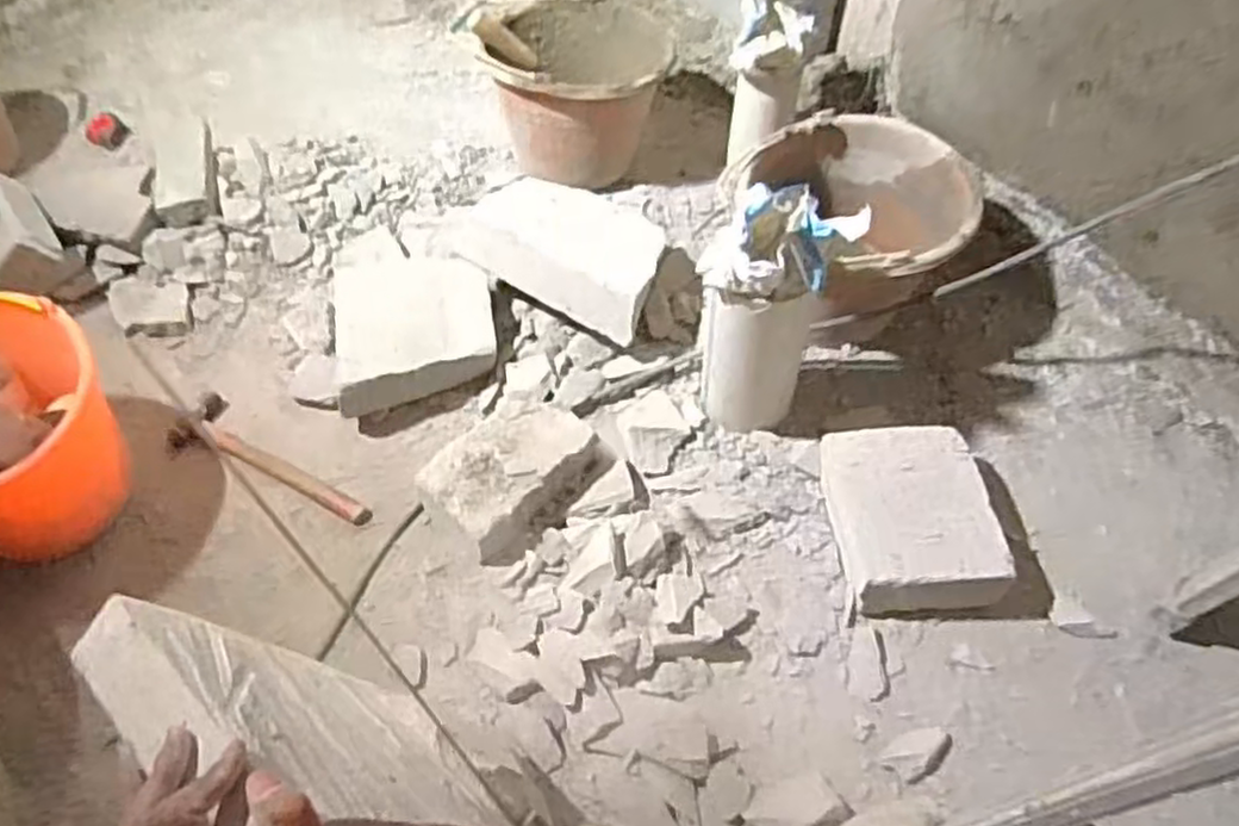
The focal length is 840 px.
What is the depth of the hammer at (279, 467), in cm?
106.8
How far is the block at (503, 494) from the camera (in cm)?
101.7
